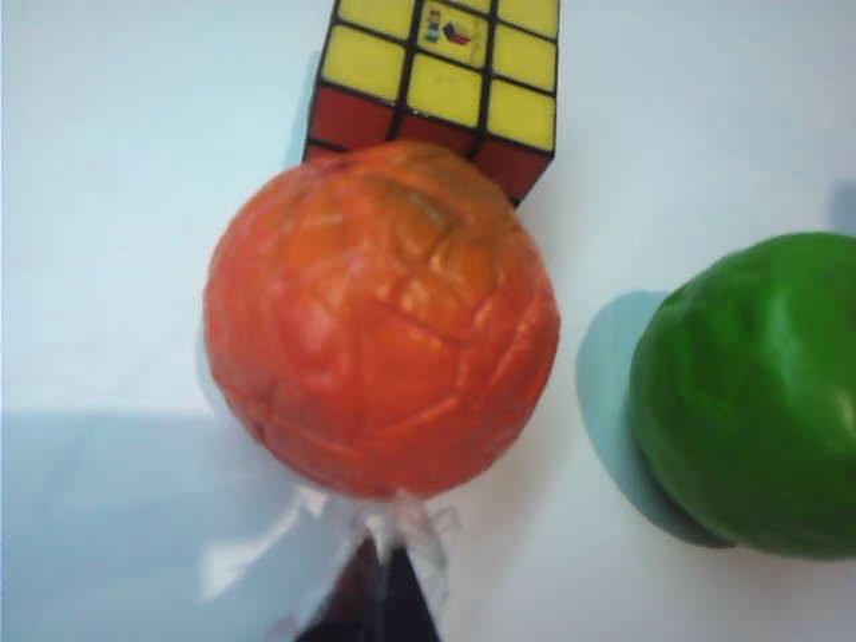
What direction, left or right, puts the gripper in line with the green apple?
(A) right (B) left
A

how far ahead along the gripper direction is the green apple
(A) 3.7 inches (B) 1.7 inches (C) 8.0 inches
B

Is 0.7 inches more than the distance from the fingertips to the red-orange fruit?
(A) Yes (B) No
B

In the wrist cam, what up/down offset separates the end effector's pointing axis from the green apple?
0.1 inches up

